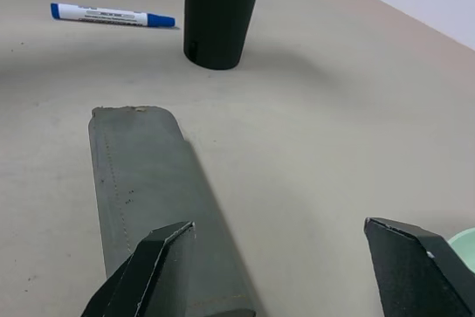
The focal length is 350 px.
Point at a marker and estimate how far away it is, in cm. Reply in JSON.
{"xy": [112, 15], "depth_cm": 35.3}
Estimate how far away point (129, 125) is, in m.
0.210
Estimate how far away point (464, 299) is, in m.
0.062
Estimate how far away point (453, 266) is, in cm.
6.9
